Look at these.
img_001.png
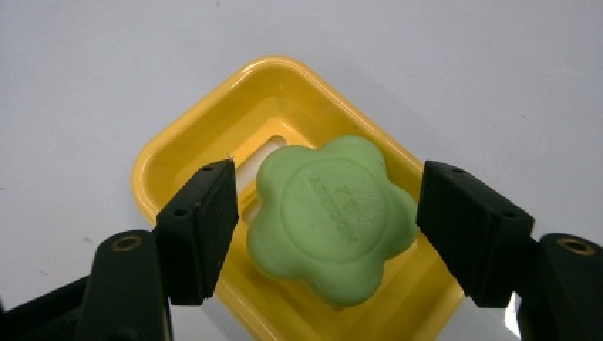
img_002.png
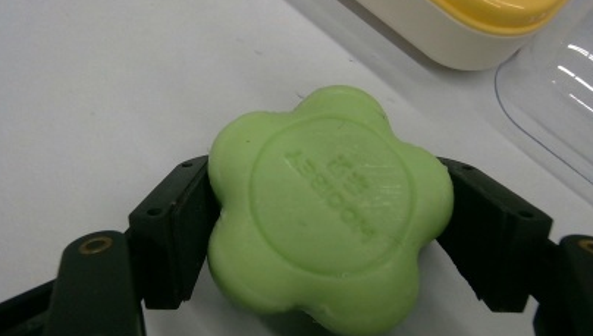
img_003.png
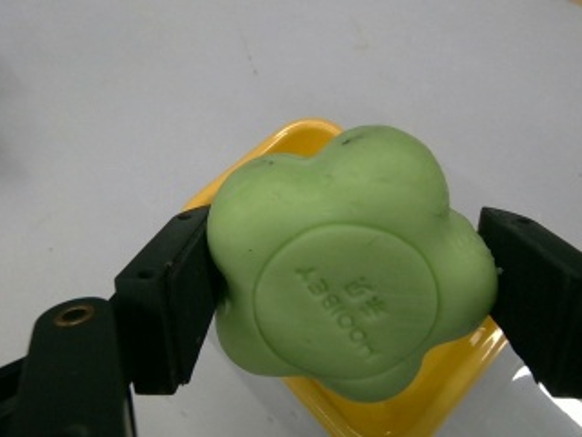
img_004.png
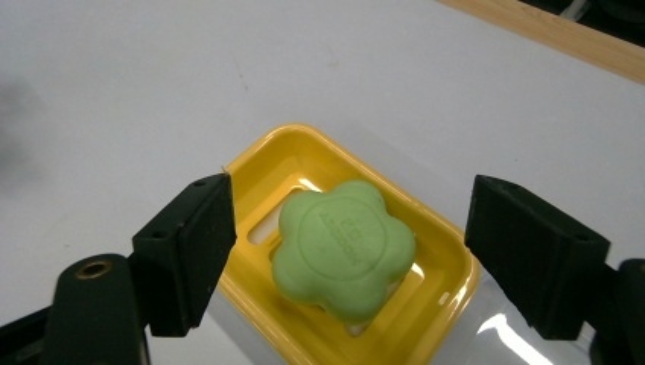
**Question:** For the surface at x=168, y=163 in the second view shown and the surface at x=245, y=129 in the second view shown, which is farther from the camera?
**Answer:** The surface at x=168, y=163 in the second view shown, by depth.

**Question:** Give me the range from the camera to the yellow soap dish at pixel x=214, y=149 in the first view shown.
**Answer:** 5.8 in, roughly.

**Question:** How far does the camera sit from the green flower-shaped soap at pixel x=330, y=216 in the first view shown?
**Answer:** Close to 4.2 in.

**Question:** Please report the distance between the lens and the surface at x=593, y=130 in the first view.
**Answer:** Around 7.0 in.

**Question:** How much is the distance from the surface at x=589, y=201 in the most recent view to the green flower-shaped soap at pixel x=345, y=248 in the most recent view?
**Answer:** Straight line: 6.4 in.

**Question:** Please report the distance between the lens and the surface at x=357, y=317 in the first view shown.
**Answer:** I'd estimate 5.2 in.

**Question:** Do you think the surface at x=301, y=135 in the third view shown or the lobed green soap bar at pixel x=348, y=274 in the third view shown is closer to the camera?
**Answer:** The nearer one is the lobed green soap bar at pixel x=348, y=274 in the third view shown.

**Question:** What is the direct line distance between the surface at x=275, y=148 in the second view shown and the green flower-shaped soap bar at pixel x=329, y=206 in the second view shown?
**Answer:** Approximately 0.6 in.

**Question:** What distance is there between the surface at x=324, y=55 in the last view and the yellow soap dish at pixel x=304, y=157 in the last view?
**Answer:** Around 4.5 in, point to point.

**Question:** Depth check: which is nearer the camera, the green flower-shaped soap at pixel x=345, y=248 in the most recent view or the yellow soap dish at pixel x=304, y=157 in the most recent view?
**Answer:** The green flower-shaped soap is closer.

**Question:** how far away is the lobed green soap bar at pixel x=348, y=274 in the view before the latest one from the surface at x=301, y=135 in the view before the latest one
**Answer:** Around 5.0 in, point to point.

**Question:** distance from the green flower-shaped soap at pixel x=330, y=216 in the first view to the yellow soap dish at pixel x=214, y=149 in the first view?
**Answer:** They're about 2.7 in apart.

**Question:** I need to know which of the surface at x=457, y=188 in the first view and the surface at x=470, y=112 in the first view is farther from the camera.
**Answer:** The surface at x=470, y=112 in the first view.

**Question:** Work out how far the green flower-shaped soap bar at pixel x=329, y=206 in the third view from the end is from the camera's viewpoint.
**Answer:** Approximately 2.5 in.

